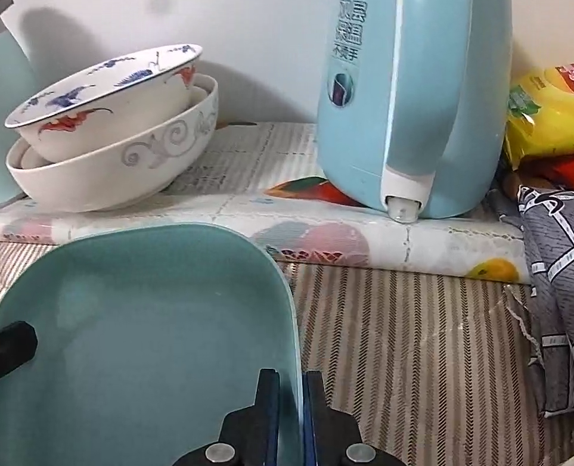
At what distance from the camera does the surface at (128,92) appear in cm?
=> 21.5 cm, roughly.
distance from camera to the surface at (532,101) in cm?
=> Estimated at 24.0 cm.
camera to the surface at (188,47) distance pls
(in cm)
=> It's about 30.9 cm away.
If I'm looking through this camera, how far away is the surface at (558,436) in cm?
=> The depth is 14.3 cm.
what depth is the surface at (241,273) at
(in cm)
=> I'd say 15.0 cm.
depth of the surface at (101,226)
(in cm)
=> Around 25.2 cm.
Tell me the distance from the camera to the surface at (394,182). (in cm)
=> 22.5 cm, roughly.
